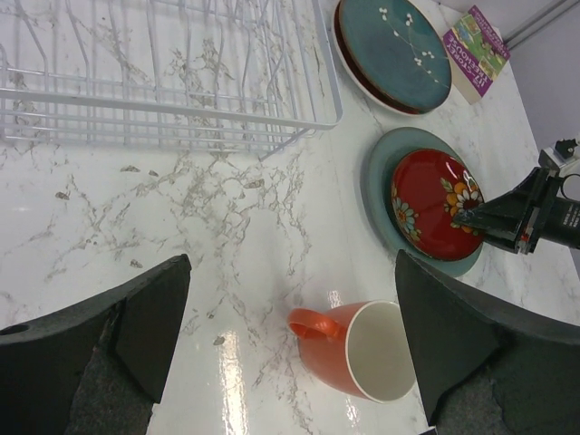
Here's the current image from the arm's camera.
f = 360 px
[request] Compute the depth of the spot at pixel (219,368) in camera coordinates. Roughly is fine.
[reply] 33 cm.
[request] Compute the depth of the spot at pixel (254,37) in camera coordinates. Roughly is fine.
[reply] 45 cm.
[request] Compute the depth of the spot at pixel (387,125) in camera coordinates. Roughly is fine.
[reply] 52 cm.
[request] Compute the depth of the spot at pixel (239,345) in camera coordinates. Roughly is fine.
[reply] 34 cm.
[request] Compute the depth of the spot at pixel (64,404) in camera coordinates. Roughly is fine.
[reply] 7 cm.
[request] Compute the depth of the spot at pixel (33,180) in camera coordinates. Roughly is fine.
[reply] 30 cm.
